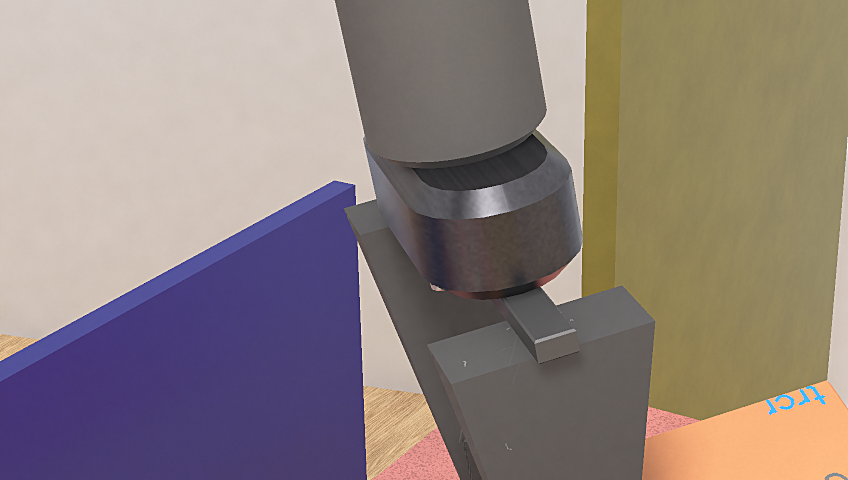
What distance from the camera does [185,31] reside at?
2.82 meters

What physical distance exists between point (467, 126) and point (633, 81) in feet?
3.60

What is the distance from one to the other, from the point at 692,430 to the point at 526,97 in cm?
12.1

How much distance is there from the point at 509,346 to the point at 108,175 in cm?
268.7

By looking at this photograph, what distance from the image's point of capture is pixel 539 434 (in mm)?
369

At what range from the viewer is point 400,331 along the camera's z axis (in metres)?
0.45

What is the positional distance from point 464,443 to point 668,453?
5.9 centimetres

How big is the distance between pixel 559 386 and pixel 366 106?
3.07 inches

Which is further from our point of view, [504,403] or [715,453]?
[715,453]

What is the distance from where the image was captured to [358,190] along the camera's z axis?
111.22 inches

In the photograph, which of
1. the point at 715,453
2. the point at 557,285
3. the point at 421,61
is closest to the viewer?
the point at 421,61

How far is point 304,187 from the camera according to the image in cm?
285.8

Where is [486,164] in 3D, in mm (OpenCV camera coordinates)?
(14, -17, 372)

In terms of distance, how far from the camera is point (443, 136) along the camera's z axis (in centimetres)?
36.9

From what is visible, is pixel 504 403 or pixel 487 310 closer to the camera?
pixel 504 403

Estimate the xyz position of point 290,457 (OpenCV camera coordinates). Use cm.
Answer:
(-10.4, 17.0, 127.8)

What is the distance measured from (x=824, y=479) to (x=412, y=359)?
0.374 feet

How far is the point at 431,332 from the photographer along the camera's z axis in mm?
449

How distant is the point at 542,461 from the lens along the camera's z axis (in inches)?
14.70

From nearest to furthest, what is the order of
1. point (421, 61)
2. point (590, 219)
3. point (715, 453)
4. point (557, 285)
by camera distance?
point (421, 61) → point (715, 453) → point (590, 219) → point (557, 285)

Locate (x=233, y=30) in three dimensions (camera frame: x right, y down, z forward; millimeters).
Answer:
(-324, -356, 2786)

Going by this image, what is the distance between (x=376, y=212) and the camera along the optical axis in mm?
444

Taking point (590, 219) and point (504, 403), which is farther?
point (590, 219)
